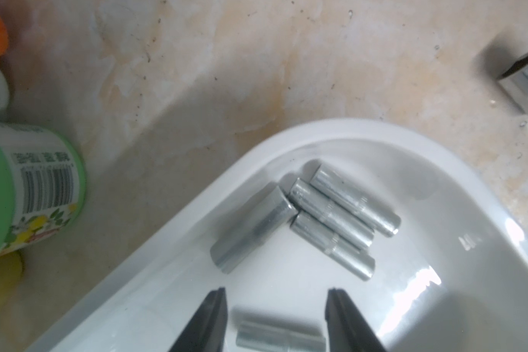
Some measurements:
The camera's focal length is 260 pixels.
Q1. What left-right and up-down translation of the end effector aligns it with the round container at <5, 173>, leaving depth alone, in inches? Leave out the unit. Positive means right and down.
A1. (-4.7, -1.2)

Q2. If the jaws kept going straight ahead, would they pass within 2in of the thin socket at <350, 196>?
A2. Yes

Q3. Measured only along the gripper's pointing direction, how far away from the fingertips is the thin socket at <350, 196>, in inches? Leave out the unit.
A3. 1.8

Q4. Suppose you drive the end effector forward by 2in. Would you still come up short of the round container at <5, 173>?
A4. No

